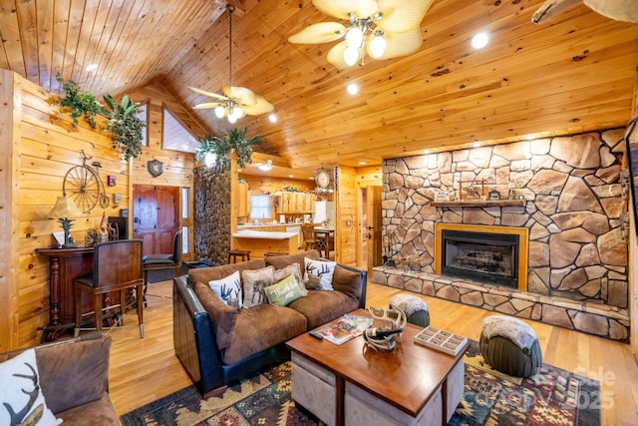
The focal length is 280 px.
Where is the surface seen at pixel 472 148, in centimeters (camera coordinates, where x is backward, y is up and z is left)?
(-471, 109, -258)

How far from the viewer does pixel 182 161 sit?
749 cm

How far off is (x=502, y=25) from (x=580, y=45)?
70 centimetres

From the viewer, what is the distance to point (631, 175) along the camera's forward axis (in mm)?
2373

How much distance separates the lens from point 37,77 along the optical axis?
10.3ft

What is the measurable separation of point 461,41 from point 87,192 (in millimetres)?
4801

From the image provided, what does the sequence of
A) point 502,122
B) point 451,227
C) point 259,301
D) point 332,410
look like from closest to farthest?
point 332,410 < point 259,301 < point 502,122 < point 451,227

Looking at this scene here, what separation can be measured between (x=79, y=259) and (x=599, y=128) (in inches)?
261

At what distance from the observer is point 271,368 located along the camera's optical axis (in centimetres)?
261

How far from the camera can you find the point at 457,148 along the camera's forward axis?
4.79m

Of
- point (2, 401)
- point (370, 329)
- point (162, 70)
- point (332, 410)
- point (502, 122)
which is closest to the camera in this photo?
point (2, 401)

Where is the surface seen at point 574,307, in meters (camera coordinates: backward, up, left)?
(-3.51, -1.19, -3.22)

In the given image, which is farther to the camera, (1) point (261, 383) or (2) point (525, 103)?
(2) point (525, 103)

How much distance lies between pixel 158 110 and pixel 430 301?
7491 mm

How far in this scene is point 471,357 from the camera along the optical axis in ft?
9.20

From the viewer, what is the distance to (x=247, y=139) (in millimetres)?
6297

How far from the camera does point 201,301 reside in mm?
2430

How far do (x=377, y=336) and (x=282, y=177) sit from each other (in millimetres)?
7685

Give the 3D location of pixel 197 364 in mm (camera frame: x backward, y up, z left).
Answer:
(-2217, -1202, 961)

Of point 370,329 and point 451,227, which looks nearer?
point 370,329

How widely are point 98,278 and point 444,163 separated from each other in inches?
209

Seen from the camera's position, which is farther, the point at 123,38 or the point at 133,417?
the point at 123,38

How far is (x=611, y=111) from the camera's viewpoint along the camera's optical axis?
3.11 metres
